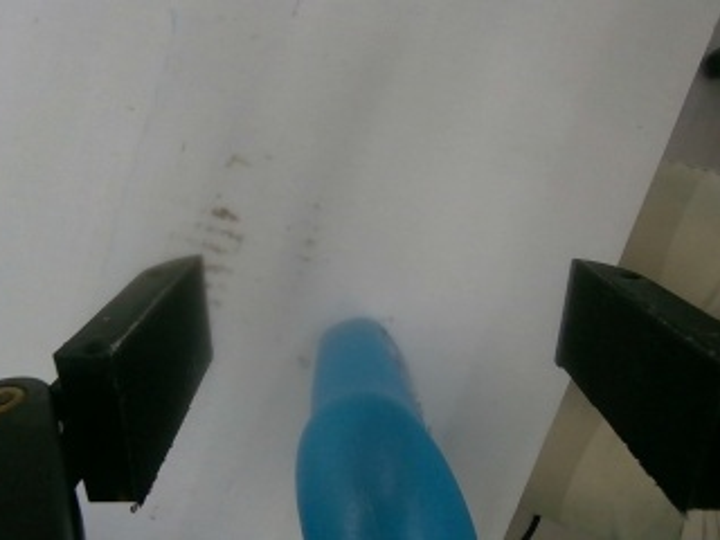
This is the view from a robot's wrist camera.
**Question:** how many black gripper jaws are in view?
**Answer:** there are two black gripper jaws.

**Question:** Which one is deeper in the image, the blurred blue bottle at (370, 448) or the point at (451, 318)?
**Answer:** the point at (451, 318)

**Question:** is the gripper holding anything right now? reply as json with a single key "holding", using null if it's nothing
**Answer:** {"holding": null}

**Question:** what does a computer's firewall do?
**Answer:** it filters network traffic to block connections that aren't allowed.

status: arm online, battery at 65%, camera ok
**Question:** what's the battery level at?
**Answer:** 65%

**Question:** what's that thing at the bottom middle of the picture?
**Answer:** a smooth blue object with a rounded tip

